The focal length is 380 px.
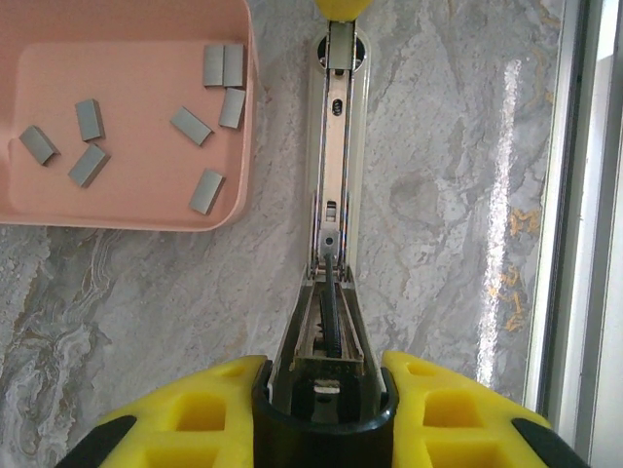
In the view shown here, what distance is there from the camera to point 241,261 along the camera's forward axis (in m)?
0.235

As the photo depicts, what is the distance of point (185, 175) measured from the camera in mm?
238

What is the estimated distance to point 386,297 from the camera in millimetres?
225

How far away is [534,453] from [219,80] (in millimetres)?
238

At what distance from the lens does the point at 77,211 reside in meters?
0.245

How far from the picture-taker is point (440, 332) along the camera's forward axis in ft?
0.724

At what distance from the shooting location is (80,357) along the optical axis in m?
0.243

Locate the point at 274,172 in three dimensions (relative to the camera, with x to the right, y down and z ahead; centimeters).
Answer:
(-2.5, -3.8, 23.5)

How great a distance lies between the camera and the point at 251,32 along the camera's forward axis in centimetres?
19.5

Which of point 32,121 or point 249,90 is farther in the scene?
point 32,121

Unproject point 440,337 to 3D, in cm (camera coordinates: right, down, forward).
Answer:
(7.2, 6.0, 22.1)

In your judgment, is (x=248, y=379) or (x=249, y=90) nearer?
(x=248, y=379)

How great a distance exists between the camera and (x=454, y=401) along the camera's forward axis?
0.217ft

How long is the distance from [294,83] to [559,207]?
0.568 feet

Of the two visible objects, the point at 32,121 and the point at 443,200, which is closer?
the point at 443,200

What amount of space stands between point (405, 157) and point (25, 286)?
258 millimetres

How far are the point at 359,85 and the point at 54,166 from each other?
20.4 centimetres
